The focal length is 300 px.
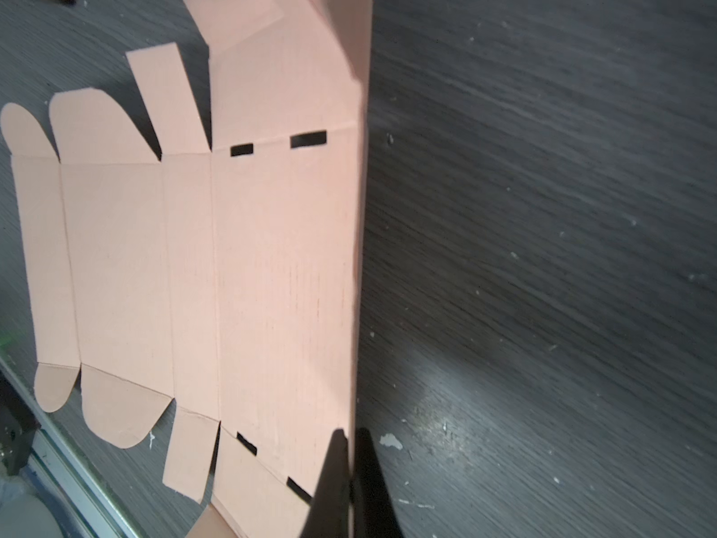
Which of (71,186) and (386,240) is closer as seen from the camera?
(386,240)

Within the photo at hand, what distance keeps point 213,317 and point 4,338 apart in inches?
10.57

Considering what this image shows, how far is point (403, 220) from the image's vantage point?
13.5 cm

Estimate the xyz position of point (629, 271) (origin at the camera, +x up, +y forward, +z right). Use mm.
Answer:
(-1, 110, 97)

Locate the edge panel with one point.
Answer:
(352, 56)

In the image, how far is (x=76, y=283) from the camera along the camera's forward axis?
21.0 centimetres

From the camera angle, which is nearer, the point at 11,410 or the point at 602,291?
the point at 602,291

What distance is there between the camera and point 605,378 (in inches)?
4.53

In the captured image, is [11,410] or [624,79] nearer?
[624,79]

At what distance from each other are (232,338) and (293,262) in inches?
2.31

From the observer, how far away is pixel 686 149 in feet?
0.335

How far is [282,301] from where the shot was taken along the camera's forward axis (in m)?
0.129

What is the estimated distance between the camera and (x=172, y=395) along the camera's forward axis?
0.188 meters

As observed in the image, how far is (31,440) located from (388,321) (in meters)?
0.349

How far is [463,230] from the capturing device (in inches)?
5.00

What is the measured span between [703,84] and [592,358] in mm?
91

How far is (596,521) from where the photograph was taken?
0.393 ft

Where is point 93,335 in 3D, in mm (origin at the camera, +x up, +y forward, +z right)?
(-44, 210, -190)
